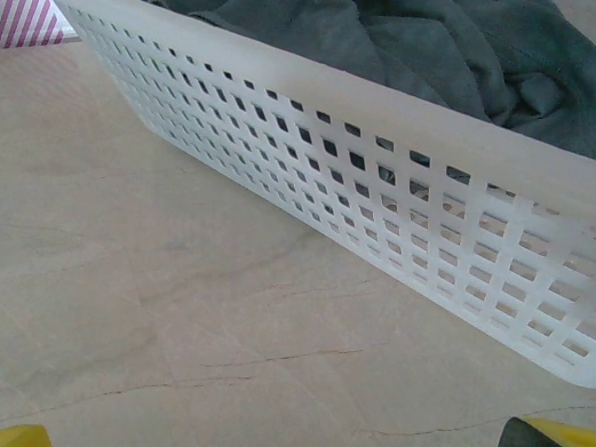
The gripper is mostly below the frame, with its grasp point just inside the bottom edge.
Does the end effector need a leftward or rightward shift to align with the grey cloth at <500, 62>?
Easy: right.

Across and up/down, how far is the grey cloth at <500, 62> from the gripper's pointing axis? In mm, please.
Move 122 millimetres right and 70 millimetres up.

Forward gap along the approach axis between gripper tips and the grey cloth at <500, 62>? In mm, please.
Estimated 198 millimetres.

